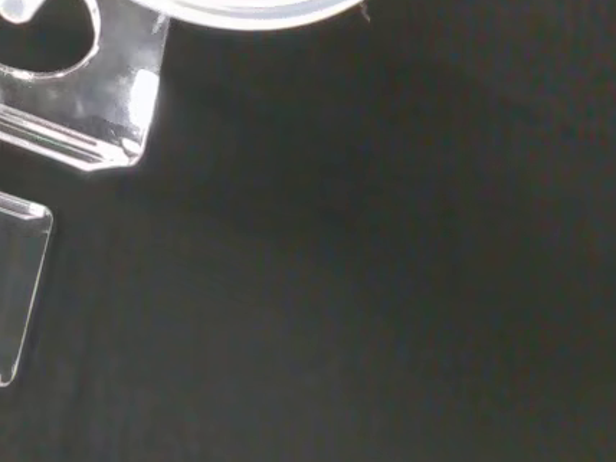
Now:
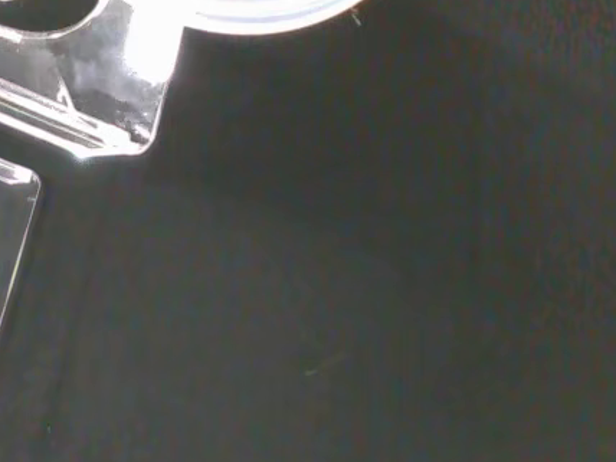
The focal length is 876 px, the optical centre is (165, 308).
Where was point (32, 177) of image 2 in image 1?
[45, 212]
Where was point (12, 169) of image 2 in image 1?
[27, 206]
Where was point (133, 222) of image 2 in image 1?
[137, 248]
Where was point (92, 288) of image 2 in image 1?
[104, 308]
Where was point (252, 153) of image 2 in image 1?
[243, 183]
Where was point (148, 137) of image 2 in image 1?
[139, 150]
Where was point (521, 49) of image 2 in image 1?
[488, 79]
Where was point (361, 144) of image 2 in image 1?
[343, 171]
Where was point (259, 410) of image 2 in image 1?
[262, 412]
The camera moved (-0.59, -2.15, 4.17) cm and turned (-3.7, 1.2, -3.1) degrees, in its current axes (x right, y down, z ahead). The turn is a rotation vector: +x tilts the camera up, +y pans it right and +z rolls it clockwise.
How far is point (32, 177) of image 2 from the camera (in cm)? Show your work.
Same point in image 1: (45, 212)
Lens distortion: small
Corrected for the turn = (45, 212) rotated by (3.7, -1.2, 3.1) degrees = (32, 147)
Disparity in y = 147 - 177 = -30 px
Pixels from centre = 147 - 308 = -161 px
Depth = (focal length · move down - pixels from centre · move ahead) / disparity = (876 · (-2.15) - (-161) · 4.17) / (-30) = (-1883.4 - (-671.37)) / (-30) = -1212.03 / (-30) = 40.4 cm
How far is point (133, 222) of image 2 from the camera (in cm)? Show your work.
Same point in image 1: (137, 248)
Lens distortion: small
Corrected for the turn = (137, 248) rotated by (3.7, -1.2, 3.1) degrees = (123, 189)
Disparity in y = 189 - 222 = -33 px
Pixels from centre = 189 - 308 = -119 px
Depth = (focal length · move down - pixels from centre · move ahead) / disparity = (876 · (-2.15) - (-119) · 4.17) / (-33) = (-1883.4 - (-496.23)) / (-33) = -1387.17 / (-33) = 42.0 cm
